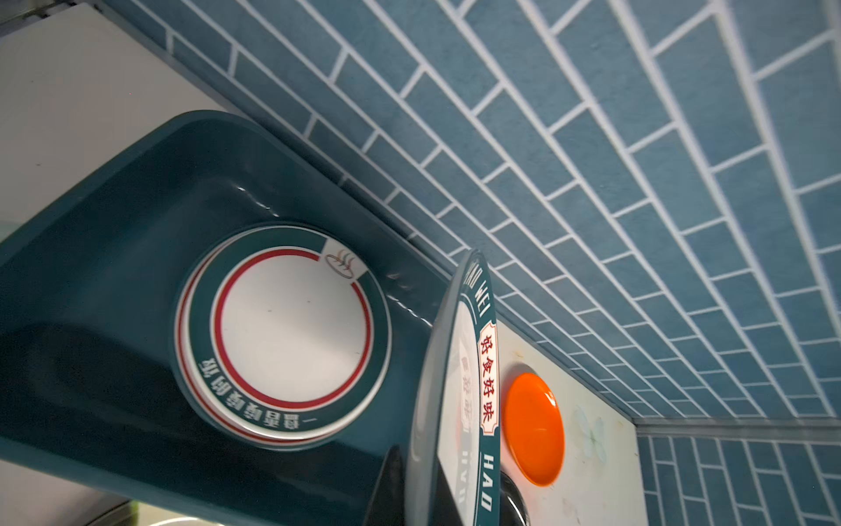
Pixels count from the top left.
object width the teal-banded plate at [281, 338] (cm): 18.3
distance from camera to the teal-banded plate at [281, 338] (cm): 26.5
